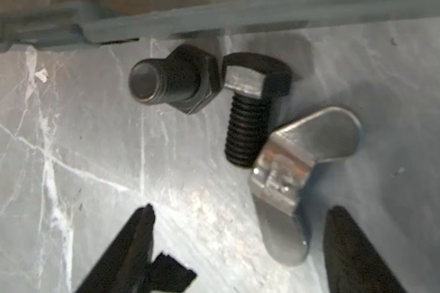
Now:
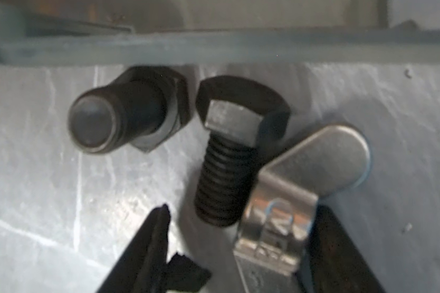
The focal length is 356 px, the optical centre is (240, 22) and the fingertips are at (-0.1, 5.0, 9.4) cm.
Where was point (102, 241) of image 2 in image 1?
[160, 186]
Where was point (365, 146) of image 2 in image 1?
[357, 122]
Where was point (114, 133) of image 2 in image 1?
[158, 87]
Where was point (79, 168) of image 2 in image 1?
[142, 131]
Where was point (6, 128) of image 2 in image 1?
[90, 103]
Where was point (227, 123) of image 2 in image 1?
[239, 82]
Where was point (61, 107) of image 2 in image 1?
[126, 81]
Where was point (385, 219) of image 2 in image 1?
[380, 164]
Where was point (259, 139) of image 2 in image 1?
[265, 93]
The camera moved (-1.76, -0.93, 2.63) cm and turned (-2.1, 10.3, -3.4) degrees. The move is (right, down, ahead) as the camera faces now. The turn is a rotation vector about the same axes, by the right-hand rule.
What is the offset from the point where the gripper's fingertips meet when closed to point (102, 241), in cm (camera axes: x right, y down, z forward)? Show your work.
In image 1: (160, 186)
Lens distortion: small
With the camera's turn undone = (160, 186) rotated by (2.1, -10.3, 3.4) degrees = (81, 173)
Disparity in y = 173 - 241 = -68 px
Pixels from centre = 173 - 22 = 151 px
Depth = (focal length * move down - pixels from centre * move ahead) / disparity = (356 * (-0.93) - 151 * 2.63) / (-68) = (-331.08 - 397.13) / (-68) = -728.21 / (-68) = 10.7 cm
Right of the camera ~ -4.1 cm
Down from the camera ~ 6.2 cm
Offset = (right, down, depth) - fingertips = (-4.1, 6.2, 10.7) - (-0.1, 5.0, 9.4) = (-4.0, 1.2, 1.3) cm
Between the fingers? maybe
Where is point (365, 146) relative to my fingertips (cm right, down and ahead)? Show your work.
In image 1: (357, 122)
Lens distortion: small
With the camera's turn undone = (357, 122) rotated by (2.1, -10.3, 3.4) degrees = (283, 109)
Disparity in x = 283 - 365 = -82 px
Pixels from centre = 283 - 240 = 43 px
Depth = (focal length * move right - pixels from centre * move ahead) / disparity = (356 * (-1.76) - 43 * 2.63) / (-82) = (-626.56 - 113.09) / (-82) = -739.65 / (-82) = 9.0 cm
Right of the camera = (x - centre x) * depth / focal length = (365 - 240) * 9.0 / 356 = 3.2 cm
Down from the camera = (y - centre y) * depth / focal length = (146 - 22) * 9.0 / 356 = 3.1 cm
Offset = (right, down, depth) - fingertips = (3.2, 3.1, 9.0) - (-0.1, 5.0, 9.4) = (3.3, -1.9, -0.4) cm
Between the fingers? no
